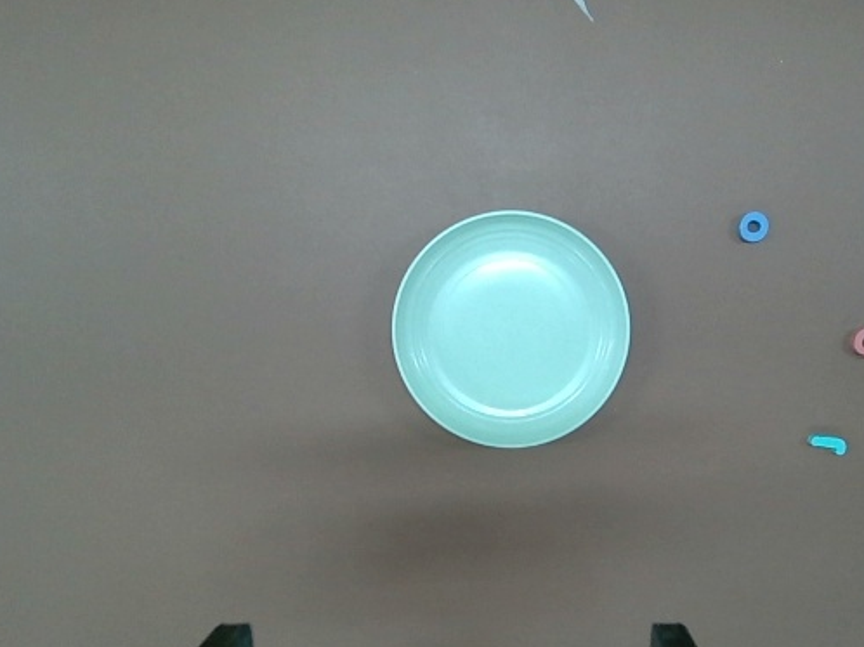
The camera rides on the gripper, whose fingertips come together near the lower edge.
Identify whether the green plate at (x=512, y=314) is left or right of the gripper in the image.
Right.
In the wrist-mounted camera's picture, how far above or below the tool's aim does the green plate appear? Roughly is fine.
8 centimetres up.
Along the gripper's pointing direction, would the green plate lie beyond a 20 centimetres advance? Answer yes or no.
Yes.
